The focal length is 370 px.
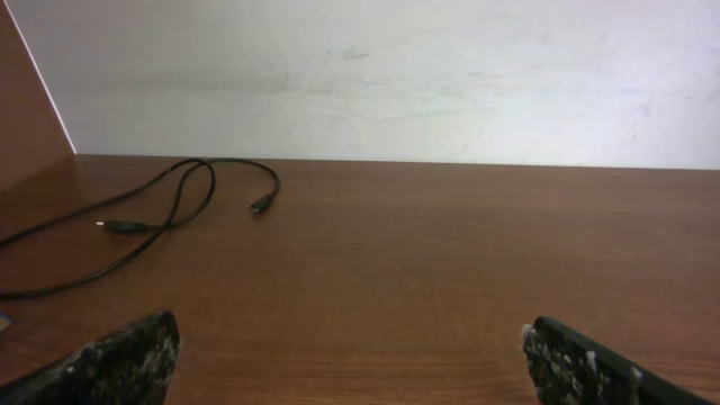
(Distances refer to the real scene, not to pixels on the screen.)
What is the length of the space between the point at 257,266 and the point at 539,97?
482 mm

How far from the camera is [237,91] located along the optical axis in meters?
0.589

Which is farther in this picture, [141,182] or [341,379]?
[141,182]

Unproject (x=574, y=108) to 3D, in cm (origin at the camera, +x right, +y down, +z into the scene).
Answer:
(33.3, -14.8, 56.6)

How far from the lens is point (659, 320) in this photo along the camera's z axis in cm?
32.3

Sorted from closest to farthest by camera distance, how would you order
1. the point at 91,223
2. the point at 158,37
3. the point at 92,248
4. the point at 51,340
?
the point at 51,340
the point at 92,248
the point at 91,223
the point at 158,37

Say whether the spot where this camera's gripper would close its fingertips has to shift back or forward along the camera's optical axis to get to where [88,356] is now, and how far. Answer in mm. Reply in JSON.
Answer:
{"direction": "back", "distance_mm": 29}

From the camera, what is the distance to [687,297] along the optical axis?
346mm

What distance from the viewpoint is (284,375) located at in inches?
10.88

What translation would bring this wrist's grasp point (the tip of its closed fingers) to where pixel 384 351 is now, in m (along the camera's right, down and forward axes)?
(0.020, 0.086, 0.200)

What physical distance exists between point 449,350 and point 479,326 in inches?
1.56

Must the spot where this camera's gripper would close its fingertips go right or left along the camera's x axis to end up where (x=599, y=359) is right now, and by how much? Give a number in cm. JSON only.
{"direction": "right", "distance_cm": 4.8}

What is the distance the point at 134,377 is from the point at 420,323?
272mm

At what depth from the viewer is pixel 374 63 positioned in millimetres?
553

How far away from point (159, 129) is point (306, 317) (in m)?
0.486

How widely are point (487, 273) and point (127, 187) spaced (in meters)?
0.521

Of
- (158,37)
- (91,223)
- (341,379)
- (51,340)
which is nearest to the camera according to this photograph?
(341,379)

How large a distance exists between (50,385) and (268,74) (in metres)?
0.572

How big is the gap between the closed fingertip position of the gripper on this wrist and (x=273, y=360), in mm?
223

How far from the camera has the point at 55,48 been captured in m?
0.576

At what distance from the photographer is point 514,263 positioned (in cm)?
39.1

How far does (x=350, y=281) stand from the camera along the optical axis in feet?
1.203

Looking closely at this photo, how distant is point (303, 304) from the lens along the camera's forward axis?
0.340 m

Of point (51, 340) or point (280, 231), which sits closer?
point (51, 340)

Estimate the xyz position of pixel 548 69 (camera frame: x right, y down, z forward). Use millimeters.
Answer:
(280, -200, 541)

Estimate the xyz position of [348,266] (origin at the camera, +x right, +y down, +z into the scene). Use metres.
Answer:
(-0.013, 0.067, 0.390)

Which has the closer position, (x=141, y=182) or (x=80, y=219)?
(x=80, y=219)
